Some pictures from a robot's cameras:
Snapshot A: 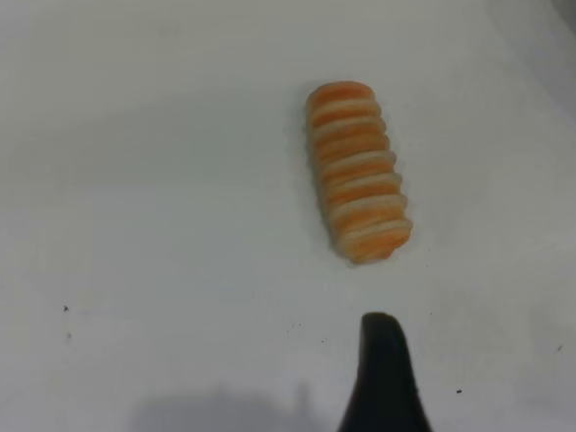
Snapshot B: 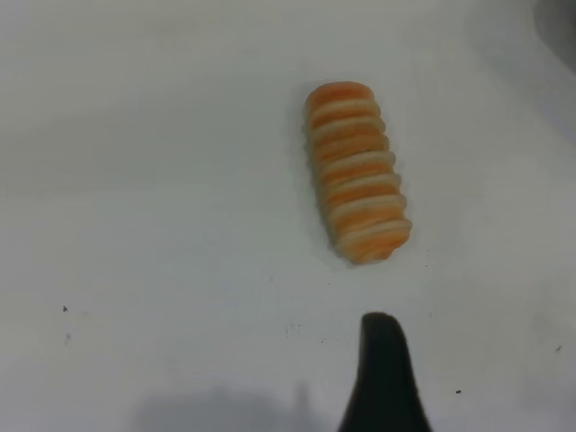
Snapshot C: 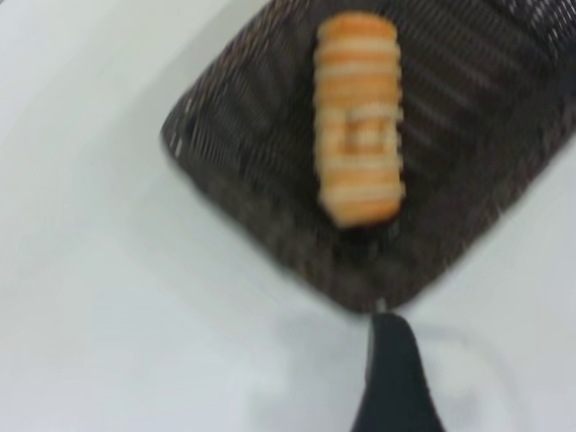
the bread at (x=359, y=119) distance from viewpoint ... 0.406m
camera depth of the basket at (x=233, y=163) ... 0.449m
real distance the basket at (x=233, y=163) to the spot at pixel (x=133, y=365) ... 0.170m
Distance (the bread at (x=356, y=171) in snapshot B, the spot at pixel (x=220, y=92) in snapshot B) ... 0.141m
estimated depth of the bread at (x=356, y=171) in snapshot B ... 0.460m
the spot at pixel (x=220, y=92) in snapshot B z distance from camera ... 0.513m
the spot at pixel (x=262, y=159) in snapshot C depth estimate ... 0.464m
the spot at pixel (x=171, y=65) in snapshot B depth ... 0.517m
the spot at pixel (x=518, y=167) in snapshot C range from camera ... 0.355m
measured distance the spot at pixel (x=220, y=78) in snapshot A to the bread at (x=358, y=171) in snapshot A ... 0.150m
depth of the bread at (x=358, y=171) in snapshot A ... 0.459m
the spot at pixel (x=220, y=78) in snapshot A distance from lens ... 0.517m
